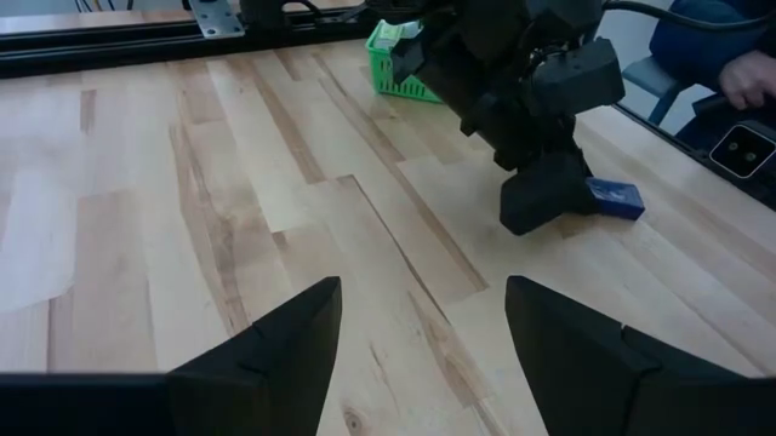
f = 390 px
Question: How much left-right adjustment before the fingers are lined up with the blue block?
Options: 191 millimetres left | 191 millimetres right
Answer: 191 millimetres right

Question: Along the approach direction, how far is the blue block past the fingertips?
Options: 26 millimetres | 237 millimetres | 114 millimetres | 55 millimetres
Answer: 237 millimetres

